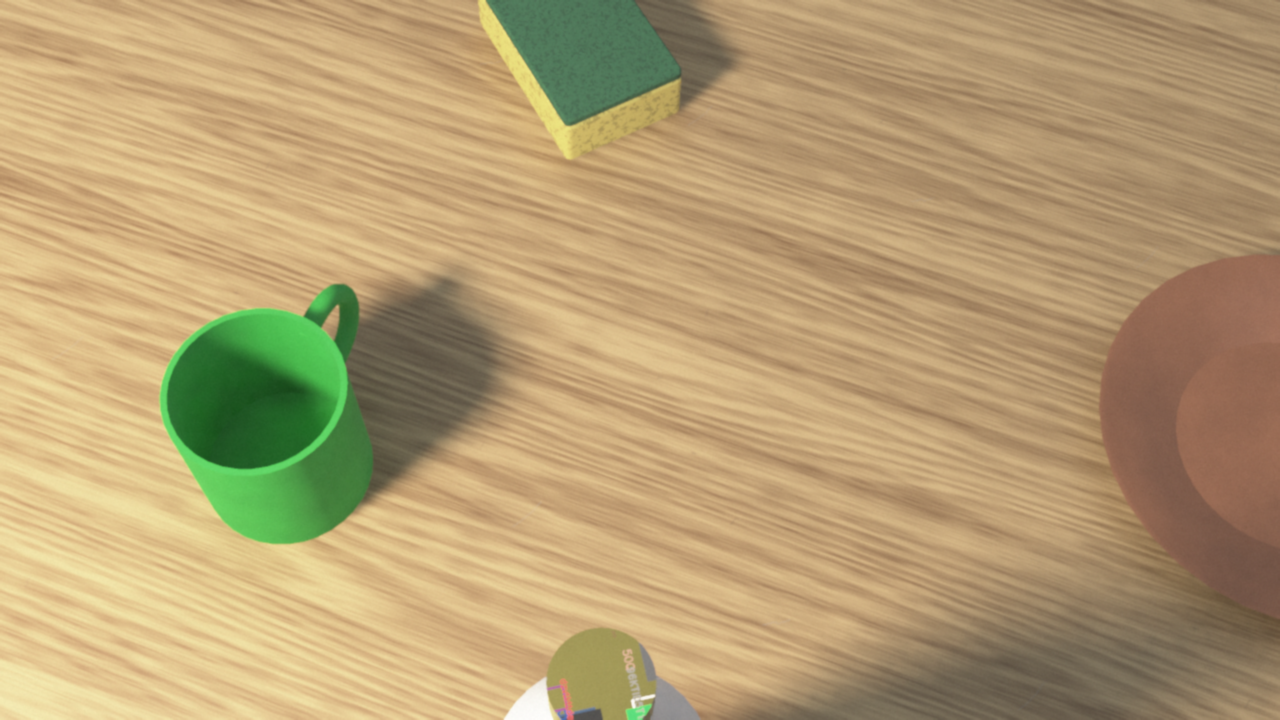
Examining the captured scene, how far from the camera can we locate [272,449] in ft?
2.545

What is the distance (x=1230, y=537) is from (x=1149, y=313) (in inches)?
4.73

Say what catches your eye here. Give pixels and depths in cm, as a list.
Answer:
- mug (270,415): 78.4 cm

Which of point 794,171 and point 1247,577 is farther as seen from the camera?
point 794,171

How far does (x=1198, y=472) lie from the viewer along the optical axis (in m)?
0.780

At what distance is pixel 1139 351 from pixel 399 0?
0.456 m

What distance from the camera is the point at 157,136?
86.2 cm

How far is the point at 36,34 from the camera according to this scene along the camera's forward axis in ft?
2.925

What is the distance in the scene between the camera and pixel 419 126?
0.868 m

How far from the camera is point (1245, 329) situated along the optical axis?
2.668 feet

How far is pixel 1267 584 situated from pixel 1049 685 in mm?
116

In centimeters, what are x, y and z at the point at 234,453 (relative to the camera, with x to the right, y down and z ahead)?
(-20.0, 4.6, 77.4)

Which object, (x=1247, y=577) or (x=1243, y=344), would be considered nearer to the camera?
(x=1247, y=577)

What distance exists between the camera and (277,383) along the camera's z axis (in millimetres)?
779

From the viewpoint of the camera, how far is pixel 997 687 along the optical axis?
733 mm

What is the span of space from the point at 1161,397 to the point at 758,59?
0.954ft

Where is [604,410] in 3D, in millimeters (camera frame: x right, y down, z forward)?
(-18, 26, 793)
